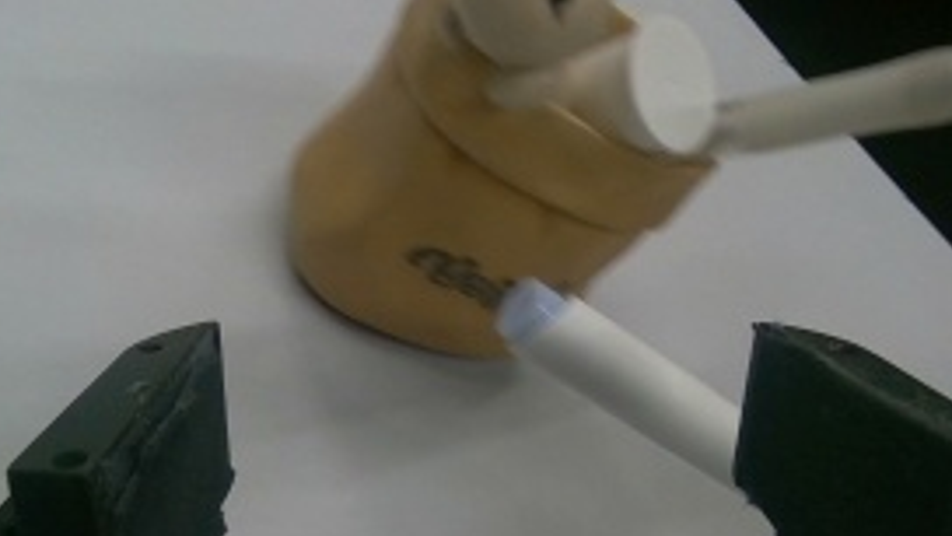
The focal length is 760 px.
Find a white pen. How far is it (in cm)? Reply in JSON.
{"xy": [558, 334], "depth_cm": 11.7}
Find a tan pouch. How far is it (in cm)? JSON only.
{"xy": [463, 194], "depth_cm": 16.0}
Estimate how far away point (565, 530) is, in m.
0.194
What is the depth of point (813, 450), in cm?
8.7
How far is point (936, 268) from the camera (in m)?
0.438
